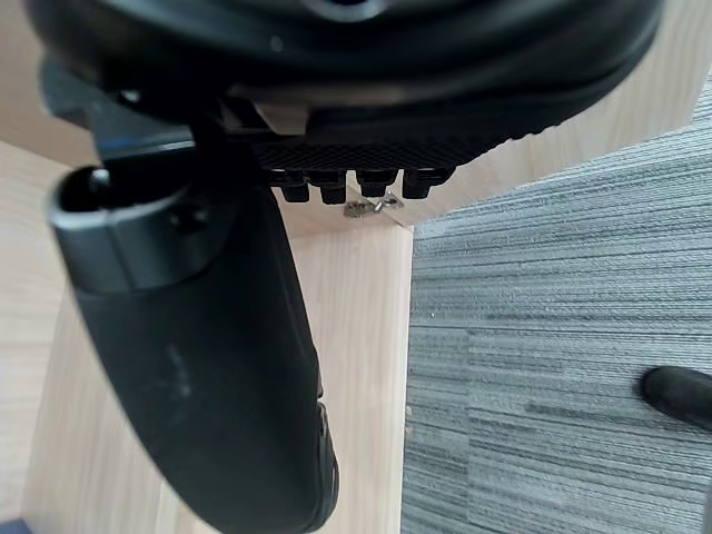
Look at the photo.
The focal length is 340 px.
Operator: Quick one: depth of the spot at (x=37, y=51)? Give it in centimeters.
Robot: Approx. 27.5 cm
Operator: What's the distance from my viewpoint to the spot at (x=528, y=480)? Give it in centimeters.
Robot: Approx. 52.6 cm
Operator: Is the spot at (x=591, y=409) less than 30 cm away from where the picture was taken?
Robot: No
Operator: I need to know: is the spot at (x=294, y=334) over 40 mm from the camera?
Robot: Yes
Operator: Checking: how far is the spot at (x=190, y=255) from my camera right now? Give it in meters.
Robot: Approx. 0.046 m
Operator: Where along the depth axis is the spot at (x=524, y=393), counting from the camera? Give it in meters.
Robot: Approx. 0.554 m
